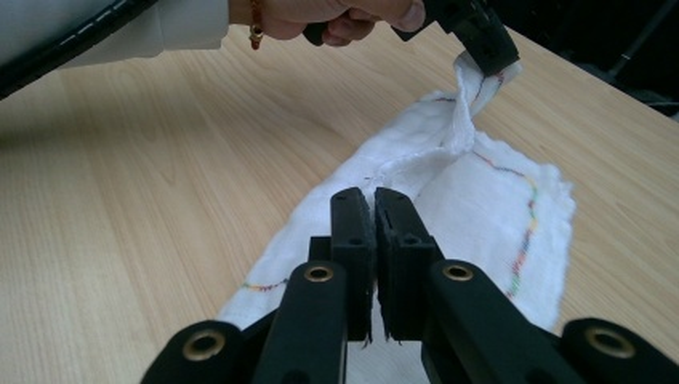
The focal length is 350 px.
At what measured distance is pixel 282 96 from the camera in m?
0.316

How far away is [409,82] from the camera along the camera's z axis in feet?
1.174

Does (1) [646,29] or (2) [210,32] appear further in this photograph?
(1) [646,29]

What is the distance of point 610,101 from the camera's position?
1.262ft

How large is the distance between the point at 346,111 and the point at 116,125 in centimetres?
18.7

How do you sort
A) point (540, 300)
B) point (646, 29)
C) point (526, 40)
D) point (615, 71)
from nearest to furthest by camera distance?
point (540, 300) → point (526, 40) → point (646, 29) → point (615, 71)

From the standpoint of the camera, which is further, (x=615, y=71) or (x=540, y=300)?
(x=615, y=71)

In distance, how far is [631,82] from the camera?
65.07 inches

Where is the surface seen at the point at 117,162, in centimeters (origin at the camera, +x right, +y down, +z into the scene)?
(-15.7, -2.1, 24.6)

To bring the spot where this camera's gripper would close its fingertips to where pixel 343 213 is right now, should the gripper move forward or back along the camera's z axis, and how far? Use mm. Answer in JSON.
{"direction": "back", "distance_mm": 20}

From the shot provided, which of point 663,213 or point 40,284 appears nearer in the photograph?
point 40,284

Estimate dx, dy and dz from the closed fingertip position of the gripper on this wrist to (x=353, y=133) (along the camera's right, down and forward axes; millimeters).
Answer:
(3, -56, 183)

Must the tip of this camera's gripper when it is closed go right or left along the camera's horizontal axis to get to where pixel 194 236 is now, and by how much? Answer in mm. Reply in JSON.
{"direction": "left", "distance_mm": 98}

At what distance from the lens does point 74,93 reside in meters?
0.287

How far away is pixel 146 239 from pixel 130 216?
0.071 ft

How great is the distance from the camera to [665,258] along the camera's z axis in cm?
25.0

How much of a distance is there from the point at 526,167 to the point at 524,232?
0.074 meters

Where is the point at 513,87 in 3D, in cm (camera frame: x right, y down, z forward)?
(19.1, -11.4, 37.9)

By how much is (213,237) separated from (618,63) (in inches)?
83.65

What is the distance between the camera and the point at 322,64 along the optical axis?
1.181ft

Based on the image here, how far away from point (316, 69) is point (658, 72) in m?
1.958

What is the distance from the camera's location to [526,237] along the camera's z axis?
0.246m

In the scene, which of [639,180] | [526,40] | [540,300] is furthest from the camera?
[526,40]

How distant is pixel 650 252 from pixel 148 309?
0.337 metres

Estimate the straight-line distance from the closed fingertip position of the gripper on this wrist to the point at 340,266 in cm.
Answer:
4.2

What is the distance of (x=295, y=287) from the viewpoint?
0.217 ft

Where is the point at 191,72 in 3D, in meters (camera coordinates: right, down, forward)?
(-0.138, -0.111, 0.324)
